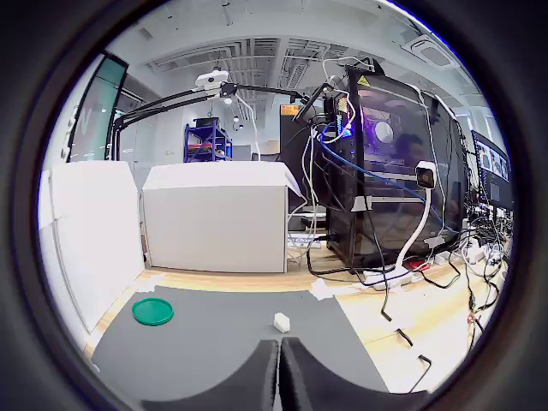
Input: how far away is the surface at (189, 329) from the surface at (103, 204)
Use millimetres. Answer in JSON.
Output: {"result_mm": 270}
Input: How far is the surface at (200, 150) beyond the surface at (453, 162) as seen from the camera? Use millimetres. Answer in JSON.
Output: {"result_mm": 3815}
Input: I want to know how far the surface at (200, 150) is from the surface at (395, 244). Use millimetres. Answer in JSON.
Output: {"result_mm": 4353}
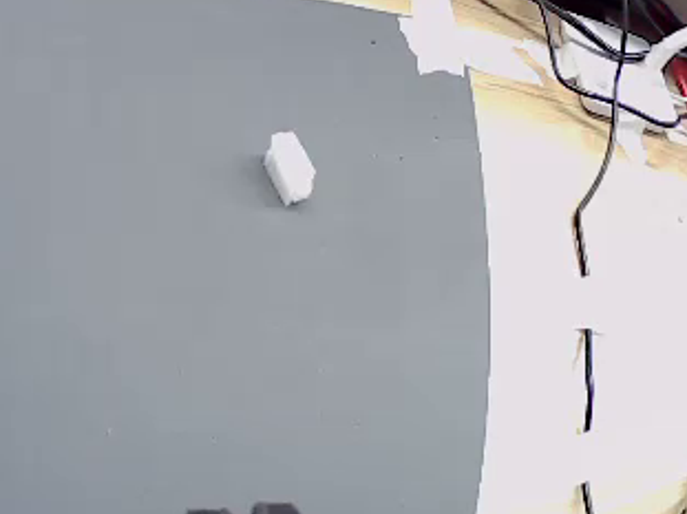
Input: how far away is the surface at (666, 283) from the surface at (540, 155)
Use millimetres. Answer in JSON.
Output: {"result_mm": 130}
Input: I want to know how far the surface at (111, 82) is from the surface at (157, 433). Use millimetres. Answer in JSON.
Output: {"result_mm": 175}
